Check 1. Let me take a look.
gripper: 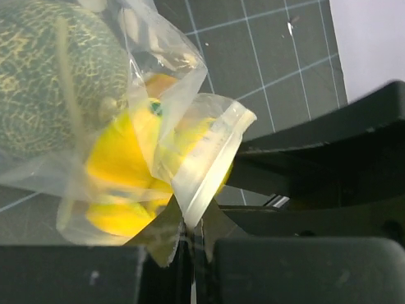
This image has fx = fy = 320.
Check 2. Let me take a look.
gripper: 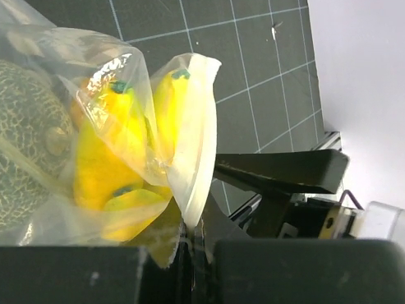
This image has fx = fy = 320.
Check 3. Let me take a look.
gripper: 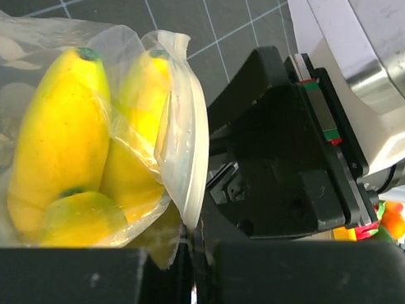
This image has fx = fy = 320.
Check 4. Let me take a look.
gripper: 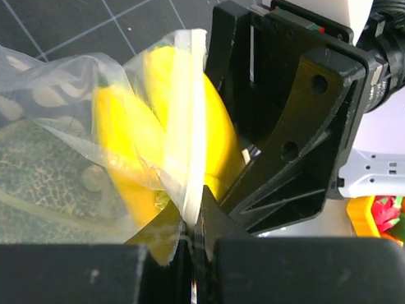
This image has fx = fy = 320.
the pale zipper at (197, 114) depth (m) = 0.13
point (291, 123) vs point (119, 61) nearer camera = point (291, 123)
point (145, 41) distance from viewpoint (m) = 0.42
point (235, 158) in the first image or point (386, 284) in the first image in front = point (386, 284) in the first image
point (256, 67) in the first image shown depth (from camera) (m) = 0.51
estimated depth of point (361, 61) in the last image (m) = 0.12
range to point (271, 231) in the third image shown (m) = 0.14
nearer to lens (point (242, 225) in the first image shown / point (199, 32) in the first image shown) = point (242, 225) in the first image shown
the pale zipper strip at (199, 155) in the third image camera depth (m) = 0.12
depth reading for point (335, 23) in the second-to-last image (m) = 0.09
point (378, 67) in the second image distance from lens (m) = 0.66
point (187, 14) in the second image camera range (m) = 0.43
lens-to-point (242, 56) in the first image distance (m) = 0.49
